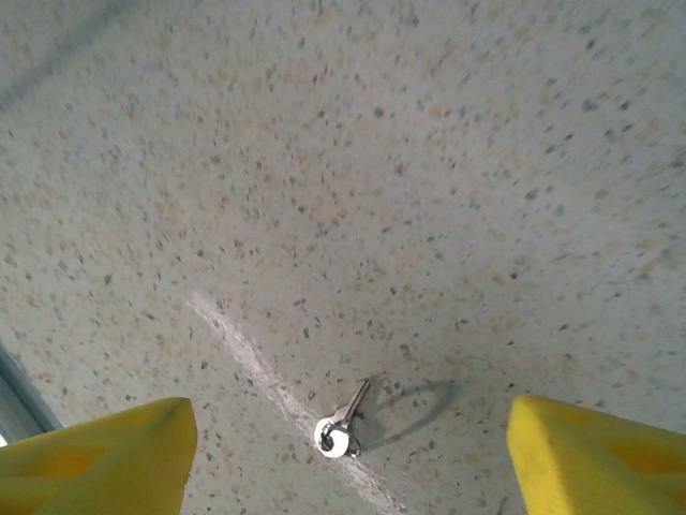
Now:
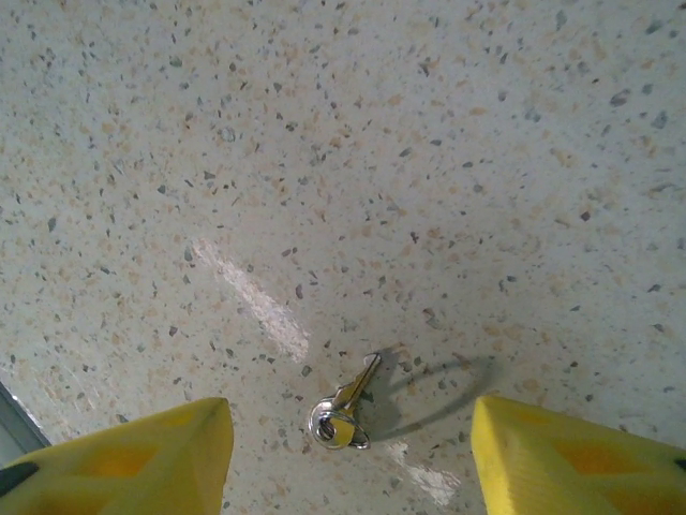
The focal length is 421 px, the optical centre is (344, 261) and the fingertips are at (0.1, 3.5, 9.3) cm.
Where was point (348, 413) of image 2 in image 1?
[345, 427]
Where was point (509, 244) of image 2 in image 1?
[462, 295]
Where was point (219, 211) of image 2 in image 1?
[245, 271]
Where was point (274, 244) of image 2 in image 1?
[288, 296]
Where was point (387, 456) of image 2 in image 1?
[374, 463]
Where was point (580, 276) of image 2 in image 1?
[512, 319]
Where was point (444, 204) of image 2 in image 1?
[414, 266]
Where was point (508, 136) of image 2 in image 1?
[458, 219]
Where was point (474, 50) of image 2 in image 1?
[433, 159]
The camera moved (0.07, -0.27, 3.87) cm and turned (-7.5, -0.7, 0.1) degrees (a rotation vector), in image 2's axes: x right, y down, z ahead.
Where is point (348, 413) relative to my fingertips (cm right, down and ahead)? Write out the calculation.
Same point in image 1: (345, 427)
Lens distortion: small
Without the rotation = (345, 427) rotated by (7.5, 0.7, -0.1) degrees = (350, 366)
Shift in y = 366 - 413 = -47 px
Pixels from centre = 366 - 261 = 105 px
Depth = (focal length * move down - pixels from centre * move ahead) / shift = (421 * (-0.27) - 105 * 3.87) / (-47) = (-113.67 - 406.35) / (-47) = -520.02 / (-47) = 11.1 cm
Right of the camera = (x - centre x) * depth / focal length = (348 - 344) * 11.1 / 421 = 0.1 cm
Down from the camera = (y - centre y) * depth / focal length = (413 - 261) * 11.1 / 421 = 4.0 cm
Offset = (right, down, depth) - fingertips = (0.1, 4.0, 11.1) - (0.1, 3.5, 9.3) = (0.0, 0.5, 1.8) cm
Between the fingers? maybe
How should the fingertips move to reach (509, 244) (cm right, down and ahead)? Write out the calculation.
Same point in image 1: (462, 295)
Lens distortion: small
Without the rotation = (462, 295) rotated by (7.5, 0.7, -0.1) degrees = (467, 240)
Shift in x = 467 - 509 = -42 px
Pixels from centre = 467 - 344 = 123 px
Depth = (focal length * move right - pixels from centre * move ahead) / shift = (421 * 0.07 - 123 * 3.87) / (-42) = (29.47 - 476.01) / (-42) = -446.54 / (-42) = 10.6 cm
Right of the camera = (x - centre x) * depth / focal length = (509 - 344) * 10.6 / 421 = 4.2 cm
Down from the camera = (y - centre y) * depth / focal length = (244 - 261) * 10.6 / 421 = -0.4 cm
Offset = (right, down, depth) - fingertips = (4.2, -0.4, 10.6) - (0.1, 3.5, 9.3) = (4.1, -3.9, 1.3) cm
Between the fingers? no
